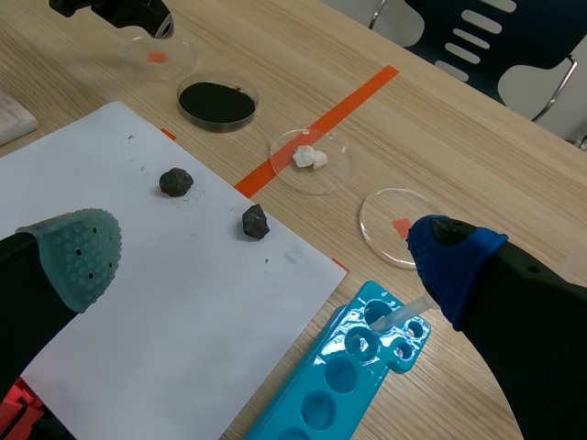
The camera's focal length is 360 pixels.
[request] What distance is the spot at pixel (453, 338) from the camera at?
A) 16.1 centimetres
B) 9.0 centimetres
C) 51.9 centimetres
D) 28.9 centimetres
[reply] D
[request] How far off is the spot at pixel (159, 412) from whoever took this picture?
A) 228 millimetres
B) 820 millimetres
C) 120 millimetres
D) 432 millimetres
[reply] A
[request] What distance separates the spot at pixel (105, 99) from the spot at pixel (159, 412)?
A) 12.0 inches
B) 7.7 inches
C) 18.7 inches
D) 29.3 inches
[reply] A
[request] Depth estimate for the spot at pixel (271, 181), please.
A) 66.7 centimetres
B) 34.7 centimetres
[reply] B
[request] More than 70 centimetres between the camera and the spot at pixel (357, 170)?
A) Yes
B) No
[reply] B
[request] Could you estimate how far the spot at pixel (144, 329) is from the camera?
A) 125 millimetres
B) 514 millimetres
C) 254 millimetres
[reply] C
